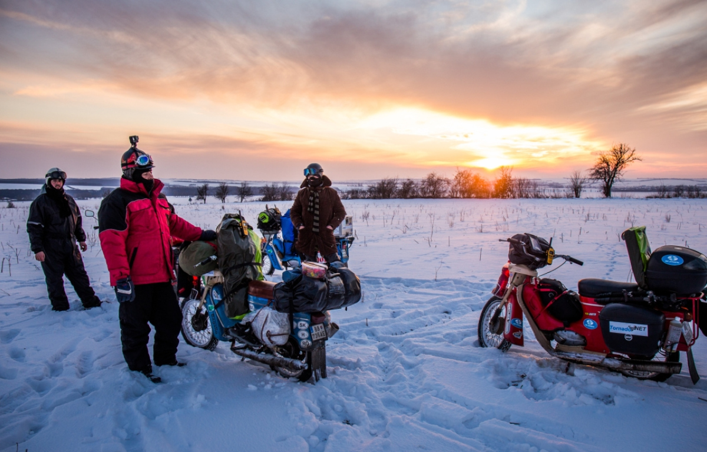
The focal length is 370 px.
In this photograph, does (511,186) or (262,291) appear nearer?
(262,291)

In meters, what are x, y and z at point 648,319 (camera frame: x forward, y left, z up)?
(3.15, -2.49, -0.79)

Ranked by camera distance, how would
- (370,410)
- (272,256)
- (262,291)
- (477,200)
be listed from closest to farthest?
(370,410), (262,291), (272,256), (477,200)

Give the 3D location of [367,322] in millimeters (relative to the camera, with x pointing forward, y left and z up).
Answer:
(5004, -186, -1292)

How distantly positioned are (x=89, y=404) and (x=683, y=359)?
562cm

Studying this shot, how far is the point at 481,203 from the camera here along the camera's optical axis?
90.6 feet

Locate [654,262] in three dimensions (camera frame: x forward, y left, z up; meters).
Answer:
(3.18, -2.57, -0.31)

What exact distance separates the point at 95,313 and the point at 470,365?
5274 mm

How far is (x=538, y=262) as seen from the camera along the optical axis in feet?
12.8

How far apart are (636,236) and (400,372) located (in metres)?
2.49

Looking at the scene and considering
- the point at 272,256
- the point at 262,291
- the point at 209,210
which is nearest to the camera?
the point at 262,291

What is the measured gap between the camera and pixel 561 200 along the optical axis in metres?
27.6

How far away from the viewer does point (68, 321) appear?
512 centimetres

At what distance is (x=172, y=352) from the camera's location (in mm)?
3885

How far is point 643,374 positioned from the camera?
135 inches

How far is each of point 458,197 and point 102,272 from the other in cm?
3244

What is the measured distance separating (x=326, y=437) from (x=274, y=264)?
16.5 feet

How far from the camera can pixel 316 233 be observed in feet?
20.1

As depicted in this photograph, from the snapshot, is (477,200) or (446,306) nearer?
(446,306)

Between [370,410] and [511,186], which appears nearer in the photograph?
[370,410]

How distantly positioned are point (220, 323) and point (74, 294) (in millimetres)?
4148

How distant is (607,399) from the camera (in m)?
3.20

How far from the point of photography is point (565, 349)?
361cm
